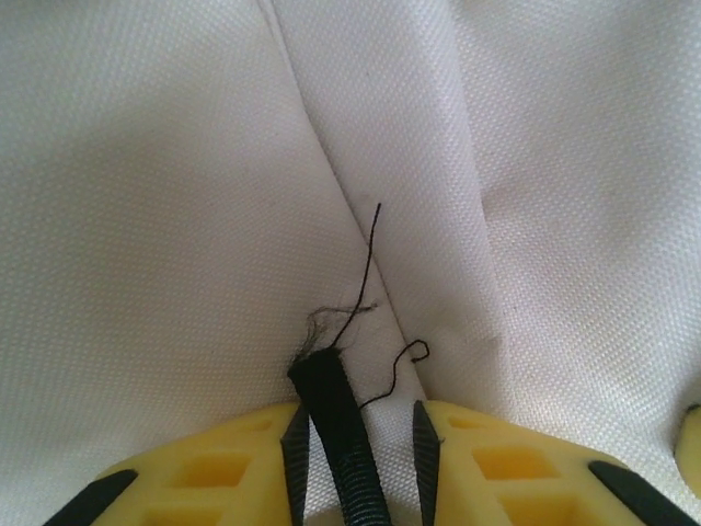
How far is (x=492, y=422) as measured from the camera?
77 mm

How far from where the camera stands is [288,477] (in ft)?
0.229

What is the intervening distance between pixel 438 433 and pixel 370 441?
0.034 meters

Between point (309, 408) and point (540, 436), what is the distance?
50 millimetres

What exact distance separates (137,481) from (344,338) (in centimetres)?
5.4

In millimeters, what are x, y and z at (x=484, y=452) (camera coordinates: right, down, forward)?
(21, 31, 69)

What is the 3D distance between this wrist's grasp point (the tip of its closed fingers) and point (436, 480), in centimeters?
2.6

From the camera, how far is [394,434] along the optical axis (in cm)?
10.3

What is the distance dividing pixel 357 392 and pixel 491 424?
3.6 centimetres

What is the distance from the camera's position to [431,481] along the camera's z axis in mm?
79

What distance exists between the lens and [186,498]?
57mm

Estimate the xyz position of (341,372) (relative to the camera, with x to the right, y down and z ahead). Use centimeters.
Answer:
(-0.3, 2.5, 10.0)

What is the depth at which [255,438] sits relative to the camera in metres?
0.073

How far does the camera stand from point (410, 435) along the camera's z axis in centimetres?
10.3

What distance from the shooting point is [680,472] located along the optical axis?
7.9 centimetres

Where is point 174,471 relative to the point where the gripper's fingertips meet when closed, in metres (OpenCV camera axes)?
(-0.029, -0.003, -0.030)

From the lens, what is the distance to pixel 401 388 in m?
0.105

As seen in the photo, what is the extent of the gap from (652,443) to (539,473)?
0.119 ft

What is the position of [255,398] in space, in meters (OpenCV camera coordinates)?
(-0.022, 0.030, 0.095)

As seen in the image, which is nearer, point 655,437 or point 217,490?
point 217,490

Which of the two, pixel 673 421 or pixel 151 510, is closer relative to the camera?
pixel 151 510

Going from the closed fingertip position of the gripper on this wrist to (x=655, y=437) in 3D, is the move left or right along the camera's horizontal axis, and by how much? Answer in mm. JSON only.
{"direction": "right", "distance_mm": 57}
